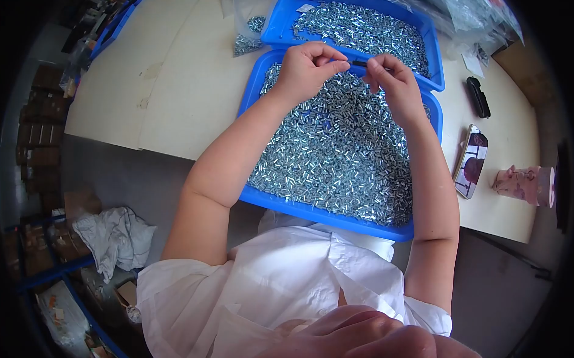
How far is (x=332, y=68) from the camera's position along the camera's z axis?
215 millimetres

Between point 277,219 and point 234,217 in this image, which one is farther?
point 234,217

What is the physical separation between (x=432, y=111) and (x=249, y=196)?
40.7 centimetres

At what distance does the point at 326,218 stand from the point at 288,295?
161 mm

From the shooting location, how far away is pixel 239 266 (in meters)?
0.176

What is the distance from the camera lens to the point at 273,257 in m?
0.203

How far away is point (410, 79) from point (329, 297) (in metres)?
0.290

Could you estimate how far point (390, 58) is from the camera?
0.190 meters

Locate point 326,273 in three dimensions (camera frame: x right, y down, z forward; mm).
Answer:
(52, 123, 218)

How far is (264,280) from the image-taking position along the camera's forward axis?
18.6cm

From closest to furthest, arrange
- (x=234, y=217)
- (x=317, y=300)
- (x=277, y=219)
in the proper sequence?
(x=317, y=300)
(x=277, y=219)
(x=234, y=217)

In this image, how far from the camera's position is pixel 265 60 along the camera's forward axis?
311 millimetres

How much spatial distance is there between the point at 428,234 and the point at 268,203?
0.286 metres

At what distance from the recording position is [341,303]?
17.1cm

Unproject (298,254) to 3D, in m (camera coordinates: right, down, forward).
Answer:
(0.015, 0.097, 0.227)

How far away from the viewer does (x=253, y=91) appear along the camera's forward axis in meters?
0.319

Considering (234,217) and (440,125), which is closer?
(440,125)

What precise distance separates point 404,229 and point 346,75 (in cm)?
31.0

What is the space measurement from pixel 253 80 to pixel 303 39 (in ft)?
0.500

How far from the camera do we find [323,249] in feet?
0.846

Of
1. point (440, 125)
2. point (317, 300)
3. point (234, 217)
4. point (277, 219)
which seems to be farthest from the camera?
point (234, 217)

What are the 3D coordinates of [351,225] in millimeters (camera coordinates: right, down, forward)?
(113, 81, 305)
